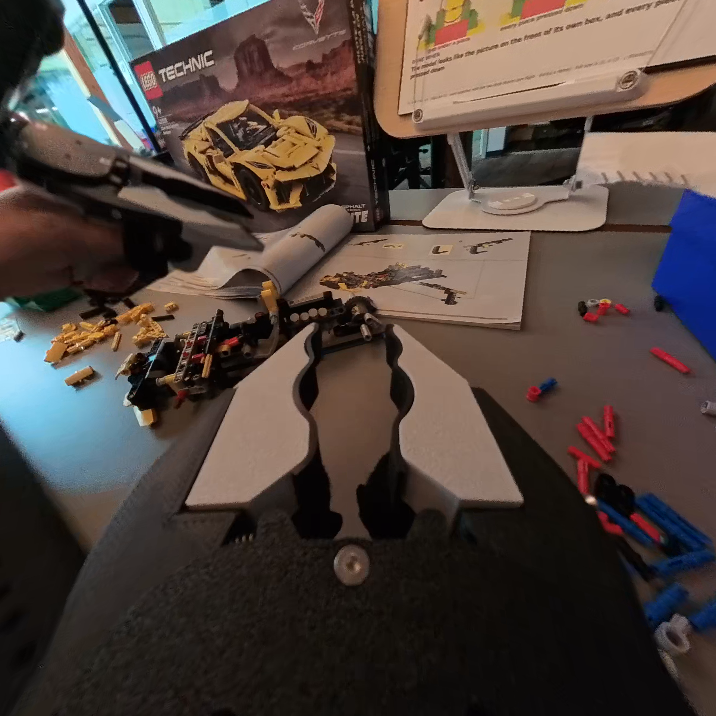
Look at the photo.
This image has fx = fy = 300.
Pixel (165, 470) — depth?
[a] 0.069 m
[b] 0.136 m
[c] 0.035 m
a
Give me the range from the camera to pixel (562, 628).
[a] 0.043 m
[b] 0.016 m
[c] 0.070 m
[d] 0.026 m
a
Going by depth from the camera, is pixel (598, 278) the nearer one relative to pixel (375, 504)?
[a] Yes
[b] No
b
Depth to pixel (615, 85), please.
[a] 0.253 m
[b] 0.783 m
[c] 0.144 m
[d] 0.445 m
a
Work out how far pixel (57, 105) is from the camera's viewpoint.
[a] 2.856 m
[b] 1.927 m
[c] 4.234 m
c
